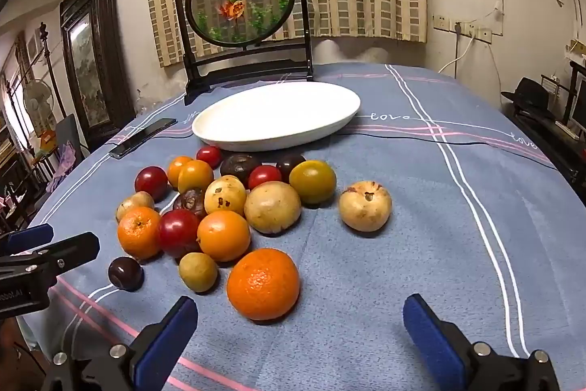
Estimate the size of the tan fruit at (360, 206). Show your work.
True size ≈ 4.1 cm
Opposite edges: (338, 206), (392, 206)
Size in the image = 392 − 338 = 54 px
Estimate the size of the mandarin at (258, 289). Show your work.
True size ≈ 4.3 cm
Opposite edges: (234, 308), (294, 263)
Size in the image = √((294 − 234)² + (308 − 263)²) = 75 px
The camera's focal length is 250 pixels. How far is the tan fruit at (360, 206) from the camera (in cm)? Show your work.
Distance = focal length × true size ÷ size in the image = 250 × 4.1 ÷ 54 = 19.0 cm
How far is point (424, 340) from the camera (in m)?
0.084
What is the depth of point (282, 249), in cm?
18.2
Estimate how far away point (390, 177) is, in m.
0.232
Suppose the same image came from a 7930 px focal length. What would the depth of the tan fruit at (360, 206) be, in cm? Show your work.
Distance = focal length × true size ÷ size in the image = 7930 × 4.1 ÷ 54 = 602.1 cm
